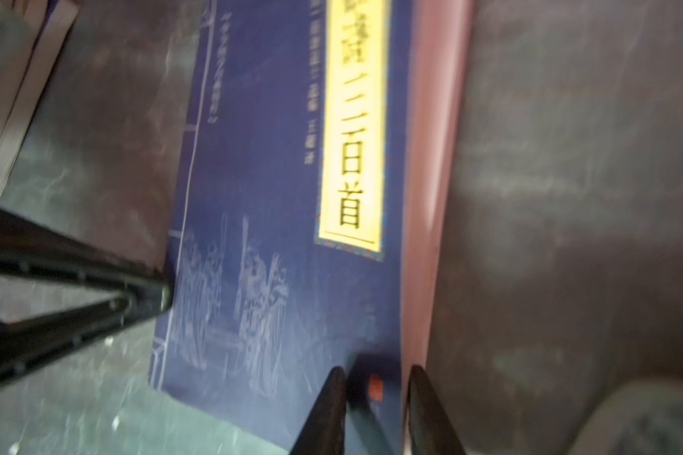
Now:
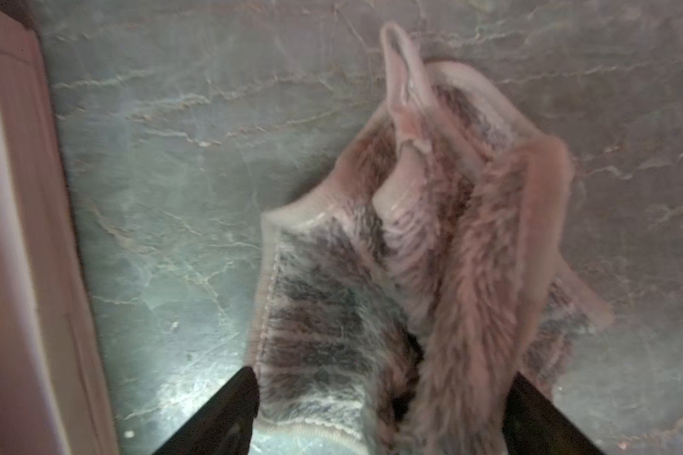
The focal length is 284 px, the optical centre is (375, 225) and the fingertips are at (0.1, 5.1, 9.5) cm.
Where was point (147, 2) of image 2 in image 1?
[541, 76]
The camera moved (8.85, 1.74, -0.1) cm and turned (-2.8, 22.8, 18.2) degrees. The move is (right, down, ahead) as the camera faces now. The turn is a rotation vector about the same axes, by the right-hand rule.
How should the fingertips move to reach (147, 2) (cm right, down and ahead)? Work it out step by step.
Match in image 1: (541, 76)
Lens distortion: small
With the camera's turn undone = (541, 76) rotated by (2.8, -22.8, -18.2) degrees = (366, 50)
Shift in x = 366 - 147 = 219 px
Pixels from centre = 366 - 375 = -9 px
Depth = (focal length * move right - pixels from centre * move ahead) / shift = (284 * 8.85 - (-9) * (-0.1)) / 219 = (2513.4 - 0.9) / 219 = 2512.5 / 219 = 11.5 cm
Right of the camera ~ -9.3 cm
Down from the camera ~ -8.4 cm
Offset = (right, down, depth) - fingertips = (-9.3, -8.4, 11.5) - (0.1, 5.1, 9.5) = (-9.4, -13.5, 2.0) cm
If I closed now, would that point be between the fingertips? no
